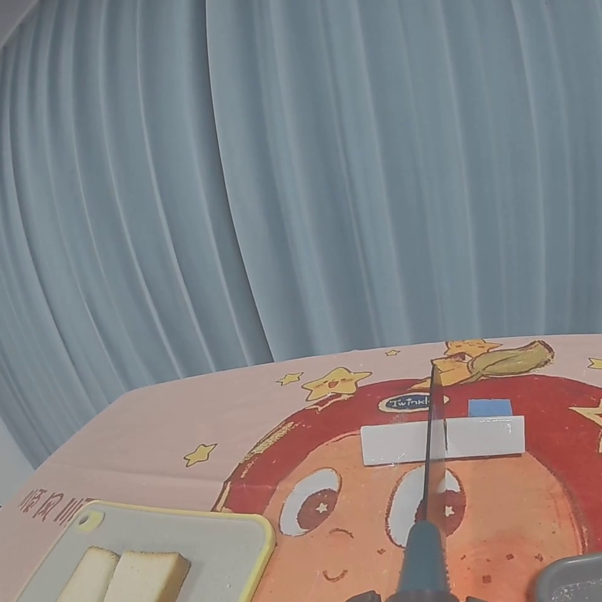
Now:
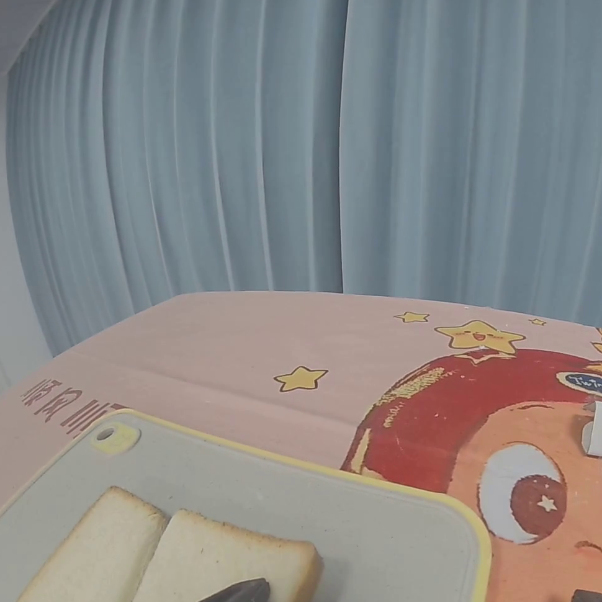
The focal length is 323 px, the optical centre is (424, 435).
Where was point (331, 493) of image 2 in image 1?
[200, 526]
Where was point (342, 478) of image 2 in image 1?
[207, 515]
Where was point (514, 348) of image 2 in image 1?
[356, 387]
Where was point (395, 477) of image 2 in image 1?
[238, 510]
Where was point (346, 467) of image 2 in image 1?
[213, 509]
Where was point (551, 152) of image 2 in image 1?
[416, 178]
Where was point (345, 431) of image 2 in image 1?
[218, 486]
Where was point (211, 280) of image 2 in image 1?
[154, 362]
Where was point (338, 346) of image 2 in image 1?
[227, 421]
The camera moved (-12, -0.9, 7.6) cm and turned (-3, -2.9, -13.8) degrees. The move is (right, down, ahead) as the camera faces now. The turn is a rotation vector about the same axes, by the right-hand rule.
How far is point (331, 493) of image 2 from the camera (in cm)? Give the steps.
Same point in image 1: (200, 526)
Lens distortion: too large to triangulate
Depth ~ 13.3 cm
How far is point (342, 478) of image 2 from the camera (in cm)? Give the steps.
Same point in image 1: (207, 515)
Lens distortion: too large to triangulate
Depth ~ 14.0 cm
